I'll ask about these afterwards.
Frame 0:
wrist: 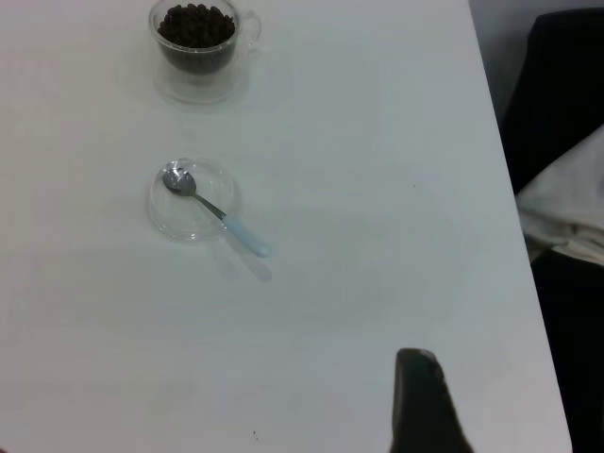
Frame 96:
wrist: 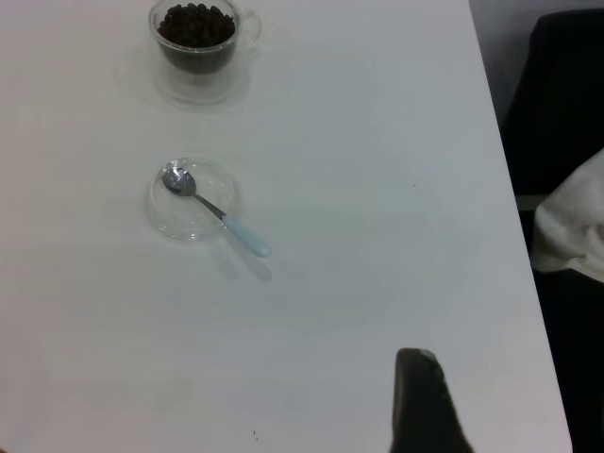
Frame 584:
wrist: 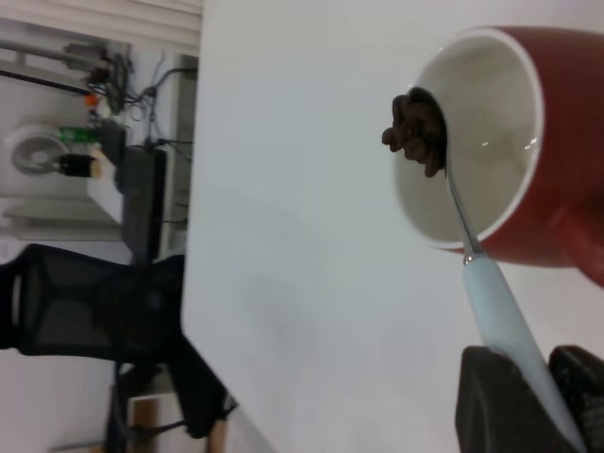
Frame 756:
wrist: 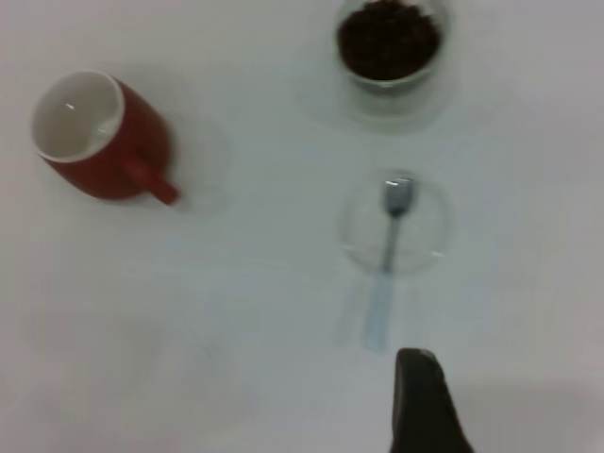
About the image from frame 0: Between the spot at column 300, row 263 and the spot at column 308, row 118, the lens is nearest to the spot at column 300, row 263.
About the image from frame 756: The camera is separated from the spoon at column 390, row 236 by 463 mm.
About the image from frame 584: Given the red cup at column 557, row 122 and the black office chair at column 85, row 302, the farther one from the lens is the black office chair.
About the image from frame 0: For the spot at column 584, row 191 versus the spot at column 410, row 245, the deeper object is the spot at column 584, row 191.
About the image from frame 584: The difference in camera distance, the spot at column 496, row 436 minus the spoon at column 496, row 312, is -43 mm.
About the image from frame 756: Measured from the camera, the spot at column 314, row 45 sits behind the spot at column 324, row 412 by 77 mm.
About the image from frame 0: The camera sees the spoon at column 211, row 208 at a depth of 531 mm.
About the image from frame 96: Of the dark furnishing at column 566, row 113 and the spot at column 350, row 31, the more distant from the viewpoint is the dark furnishing at column 566, row 113.
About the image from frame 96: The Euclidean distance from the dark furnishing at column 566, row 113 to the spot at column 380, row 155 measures 477 mm.
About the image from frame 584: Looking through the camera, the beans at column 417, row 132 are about 194 mm away.
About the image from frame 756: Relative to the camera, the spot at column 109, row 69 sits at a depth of 555 mm.
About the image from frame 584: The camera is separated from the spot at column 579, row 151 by 178 mm.
